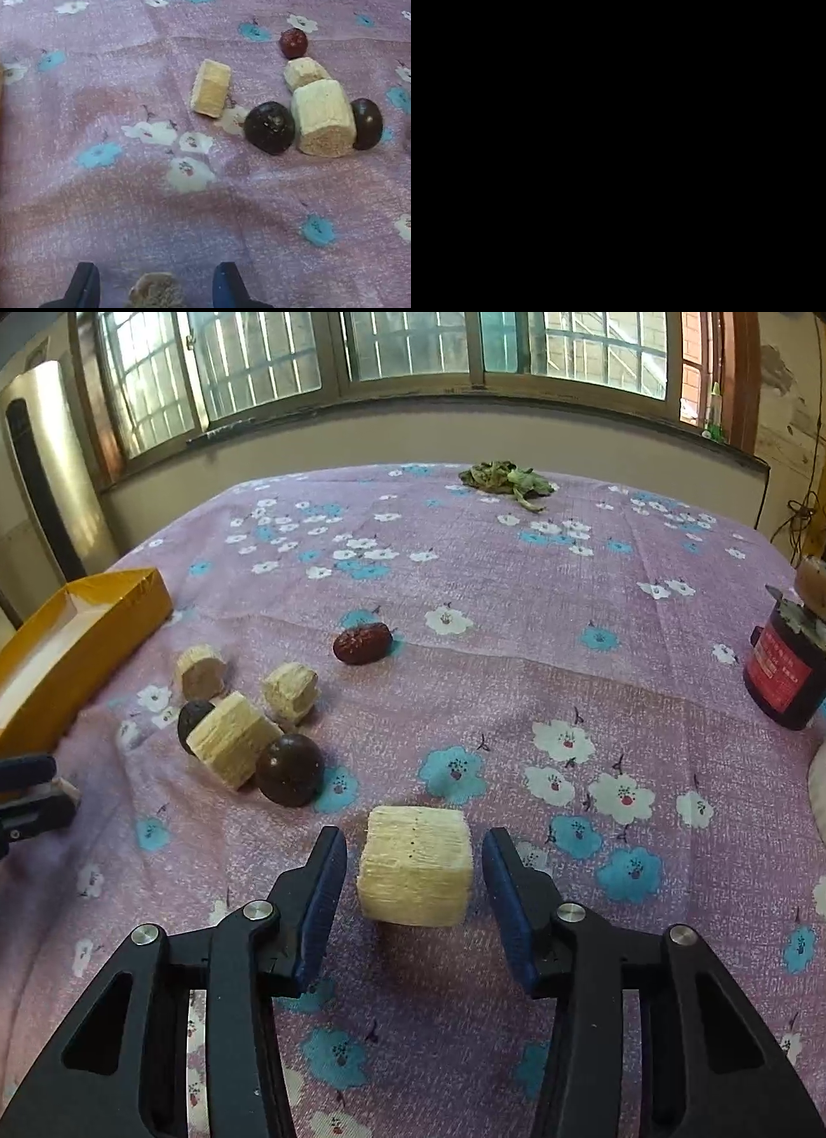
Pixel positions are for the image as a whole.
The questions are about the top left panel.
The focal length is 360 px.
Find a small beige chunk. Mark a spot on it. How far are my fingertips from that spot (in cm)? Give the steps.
Where the fingertips would meet: at (153, 273), depth ~ 13.1 cm
Small beige chunk: at (157, 302), depth ~ 11.9 cm
Forward = object depth - fingertip depth = 11.9 - 13.1 = -1.2 cm
Right of the fingertips ~ 0.2 cm
Down from the fingertips ~ 0.7 cm
Straight-line distance = sqrt(forward**2 + right**2 + down**2) = sqrt((-1.2)**2 + 0.2**2 + 0.7**2) = 1.4 cm
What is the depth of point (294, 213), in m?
0.151
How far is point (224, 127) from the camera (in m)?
0.182
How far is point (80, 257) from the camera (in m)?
0.141
